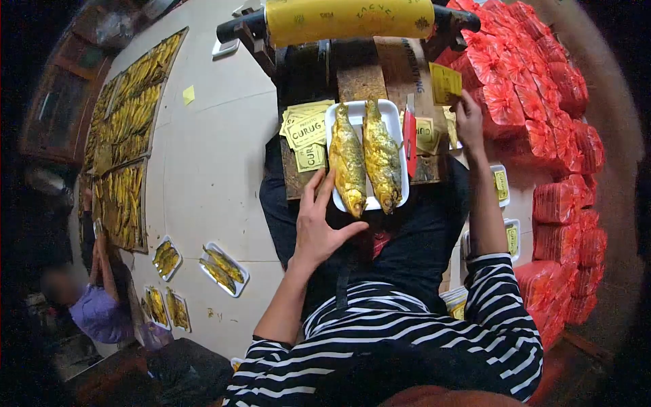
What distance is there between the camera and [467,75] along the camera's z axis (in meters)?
0.46

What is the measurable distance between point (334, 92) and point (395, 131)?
0.537ft

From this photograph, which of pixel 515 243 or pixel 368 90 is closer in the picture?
pixel 368 90

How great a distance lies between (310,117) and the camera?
393 millimetres

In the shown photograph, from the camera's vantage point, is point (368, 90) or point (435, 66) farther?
point (368, 90)

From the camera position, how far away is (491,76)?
1.340 ft

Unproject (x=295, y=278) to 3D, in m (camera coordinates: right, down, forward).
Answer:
(-0.057, 0.111, 0.312)

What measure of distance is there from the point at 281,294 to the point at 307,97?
1.265 feet

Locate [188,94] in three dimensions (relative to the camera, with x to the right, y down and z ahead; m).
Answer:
(-0.606, -0.481, 0.632)

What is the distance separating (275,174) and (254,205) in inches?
8.64

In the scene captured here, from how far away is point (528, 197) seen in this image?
580 millimetres

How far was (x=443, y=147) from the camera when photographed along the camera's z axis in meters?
0.41

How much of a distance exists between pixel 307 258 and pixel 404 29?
45.8cm

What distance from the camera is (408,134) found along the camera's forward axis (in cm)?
37.2

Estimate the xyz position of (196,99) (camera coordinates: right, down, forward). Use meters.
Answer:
(-0.580, -0.462, 0.664)

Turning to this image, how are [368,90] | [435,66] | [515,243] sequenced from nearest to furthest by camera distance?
1. [435,66]
2. [368,90]
3. [515,243]

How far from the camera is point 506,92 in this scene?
391 millimetres

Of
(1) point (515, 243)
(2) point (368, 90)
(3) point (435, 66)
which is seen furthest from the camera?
(1) point (515, 243)

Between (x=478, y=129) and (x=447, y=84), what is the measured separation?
0.10m

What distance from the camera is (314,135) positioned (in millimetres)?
395

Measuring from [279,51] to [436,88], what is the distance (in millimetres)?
354

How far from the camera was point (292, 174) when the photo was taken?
1.336ft
